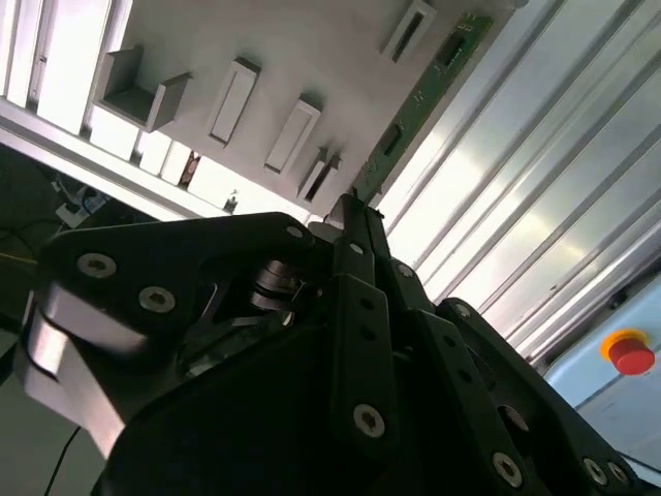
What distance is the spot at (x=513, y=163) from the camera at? About 301 millimetres.
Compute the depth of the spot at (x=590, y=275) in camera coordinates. About 347 millimetres.
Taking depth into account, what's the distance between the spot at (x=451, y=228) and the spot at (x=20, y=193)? About 1408 millimetres.
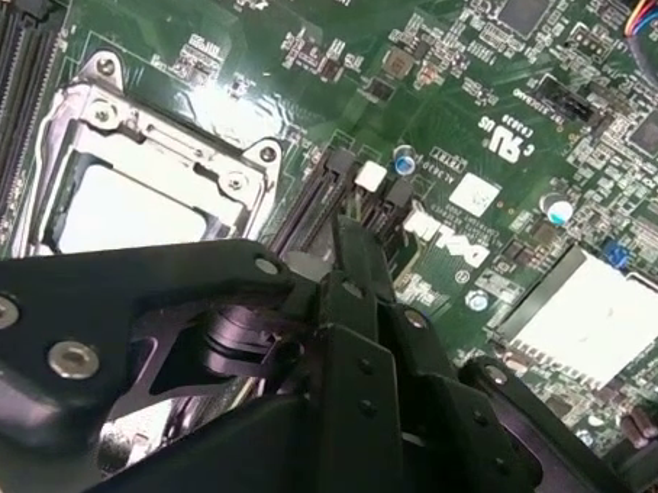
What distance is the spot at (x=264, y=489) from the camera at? About 71 millimetres.
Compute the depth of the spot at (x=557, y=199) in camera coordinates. About 190 millimetres.
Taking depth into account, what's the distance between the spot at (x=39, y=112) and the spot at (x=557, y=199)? About 169 millimetres.
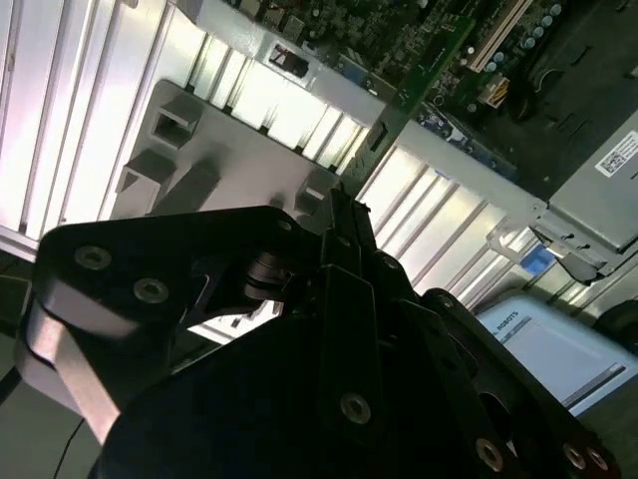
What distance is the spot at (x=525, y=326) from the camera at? About 466 millimetres.
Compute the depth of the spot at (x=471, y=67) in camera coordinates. About 324 millimetres.
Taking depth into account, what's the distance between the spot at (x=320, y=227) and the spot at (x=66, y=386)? About 92 millimetres.
